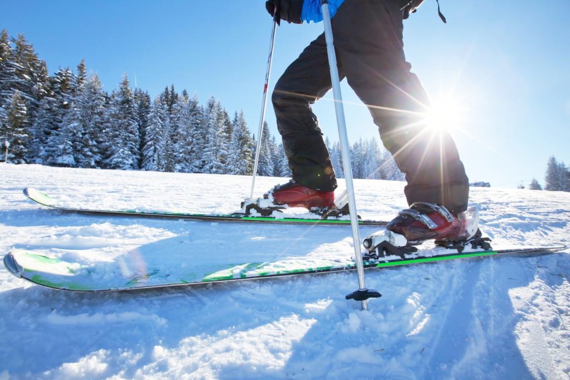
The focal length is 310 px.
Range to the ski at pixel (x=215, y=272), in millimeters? 767 millimeters
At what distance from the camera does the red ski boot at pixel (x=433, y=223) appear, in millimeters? 948 millimeters
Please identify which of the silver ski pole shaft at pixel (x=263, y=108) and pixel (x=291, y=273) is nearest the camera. pixel (x=291, y=273)
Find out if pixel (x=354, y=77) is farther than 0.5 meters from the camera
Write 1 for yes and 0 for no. 1
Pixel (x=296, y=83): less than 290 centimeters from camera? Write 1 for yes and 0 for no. 1
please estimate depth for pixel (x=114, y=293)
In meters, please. 0.682 meters
